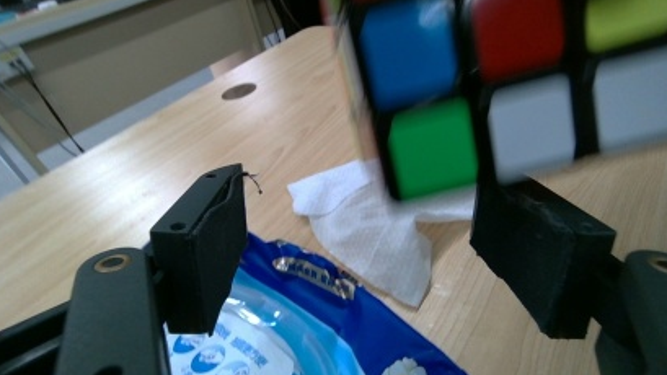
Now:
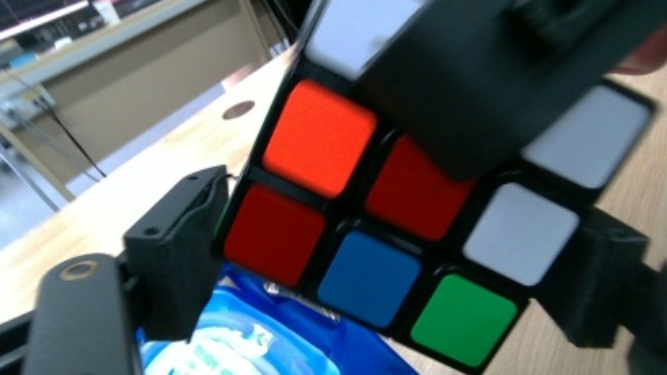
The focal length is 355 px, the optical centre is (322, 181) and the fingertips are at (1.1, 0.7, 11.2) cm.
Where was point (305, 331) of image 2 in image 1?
[315, 309]
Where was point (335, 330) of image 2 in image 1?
[345, 309]
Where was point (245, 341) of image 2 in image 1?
[255, 313]
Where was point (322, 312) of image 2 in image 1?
[332, 290]
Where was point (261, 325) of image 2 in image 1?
[271, 300]
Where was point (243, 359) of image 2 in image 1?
[254, 328]
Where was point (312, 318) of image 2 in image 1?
[322, 297]
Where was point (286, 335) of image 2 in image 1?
[295, 311]
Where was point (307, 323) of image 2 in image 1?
[317, 302]
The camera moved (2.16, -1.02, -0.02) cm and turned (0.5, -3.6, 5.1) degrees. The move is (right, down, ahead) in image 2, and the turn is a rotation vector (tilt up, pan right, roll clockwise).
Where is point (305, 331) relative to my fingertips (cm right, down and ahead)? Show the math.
Same point in image 1: (315, 309)
Lens distortion: small
Corrected for the turn = (315, 309) rotated by (-0.5, 3.6, -5.1) degrees = (349, 312)
Parallax in x = 349 - 305 = 44 px
Pixels from centre = 349 - 322 = 27 px
Depth = (focal length × move right - pixels from centre × move ahead) / parallax = (355 × 2.16 - 27 × (-0.02)) / 44 = (766.8 - (-0.54)) / 44 = 767.34 / 44 = 17.4 cm
Right of the camera = (x - centre x) × depth / focal length = (305 - 322) × 17.4 / 355 = -0.8 cm
Down from the camera = (y - centre y) × depth / focal length = (331 - 181) × 17.4 / 355 = 7.4 cm
From the fingertips = (right, down, depth) - fingertips = (-0.8, 7.4, 17.4) - (1.1, 0.7, 11.2) = (-1.9, 6.7, 6.2) cm
Would closing now pinch that exact spot? no
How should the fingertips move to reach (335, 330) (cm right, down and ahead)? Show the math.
Same point in image 1: (345, 309)
Lens distortion: small
Corrected for the turn = (345, 309) rotated by (-0.5, 3.6, -5.1) degrees = (379, 310)
Parallax in x = 379 - 335 = 44 px
Pixels from centre = 379 - 322 = 57 px
Depth = (focal length × move right - pixels from centre × move ahead) / parallax = (355 × 2.16 - 57 × (-0.02)) / 44 = (766.8 - (-1.14)) / 44 = 767.94 / 44 = 17.5 cm
Right of the camera = (x - centre x) × depth / focal length = (335 - 322) × 17.5 / 355 = 0.6 cm
Down from the camera = (y - centre y) × depth / focal length = (330 - 181) × 17.5 / 355 = 7.3 cm
From the fingertips = (right, down, depth) - fingertips = (0.6, 7.3, 17.5) - (1.1, 0.7, 11.2) = (-0.5, 6.6, 6.3) cm
Would closing now pinch that exact spot? no
